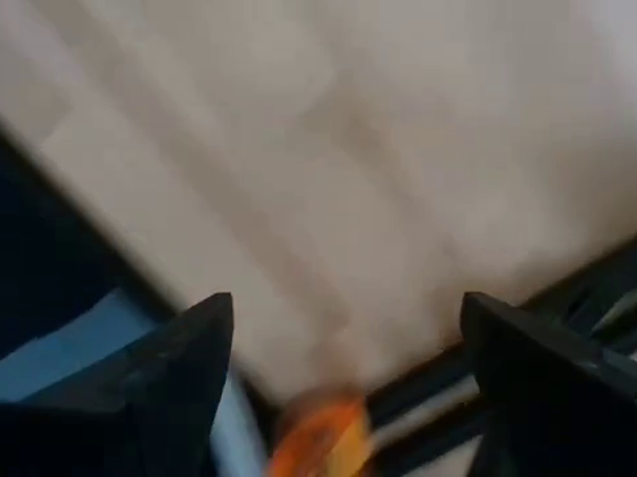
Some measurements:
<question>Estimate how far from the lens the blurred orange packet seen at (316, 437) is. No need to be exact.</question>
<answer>31 cm</answer>
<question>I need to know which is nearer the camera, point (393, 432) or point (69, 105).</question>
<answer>Point (69, 105)</answer>
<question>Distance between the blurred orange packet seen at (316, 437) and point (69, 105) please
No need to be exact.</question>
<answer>28 cm</answer>
